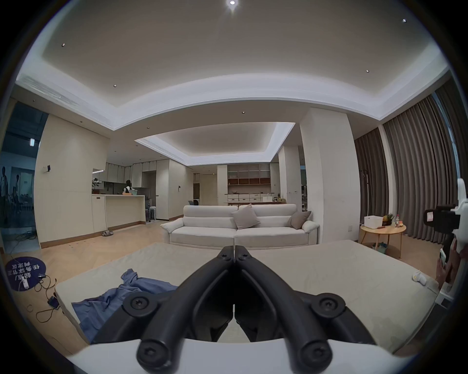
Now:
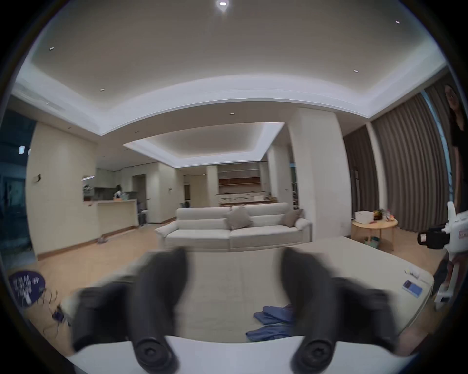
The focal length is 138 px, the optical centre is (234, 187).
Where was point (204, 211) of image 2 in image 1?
[211, 209]
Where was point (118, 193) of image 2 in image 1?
[127, 188]
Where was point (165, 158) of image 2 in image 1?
[175, 155]
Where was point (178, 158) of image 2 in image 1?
[189, 156]
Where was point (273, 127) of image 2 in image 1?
[284, 127]
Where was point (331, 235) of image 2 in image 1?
[338, 240]
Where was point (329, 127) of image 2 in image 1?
[340, 128]
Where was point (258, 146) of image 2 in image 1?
[269, 146]
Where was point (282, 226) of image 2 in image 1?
[289, 227]
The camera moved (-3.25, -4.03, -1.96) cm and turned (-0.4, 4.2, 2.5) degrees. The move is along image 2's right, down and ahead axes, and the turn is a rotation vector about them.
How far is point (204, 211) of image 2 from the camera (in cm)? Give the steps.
Match in image 1: (211, 209)
Lens distortion: small
Without the rotation = (211, 209) rotated by (0.4, -4.2, -2.5) degrees = (201, 210)
Disparity in x = 201 - 204 = -3 px, too small to triangulate
Estimated depth ≈ 272.2 cm
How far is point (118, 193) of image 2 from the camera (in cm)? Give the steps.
Match in image 1: (127, 188)
Lens distortion: too large to triangulate
Estimated depth ≈ 391.1 cm
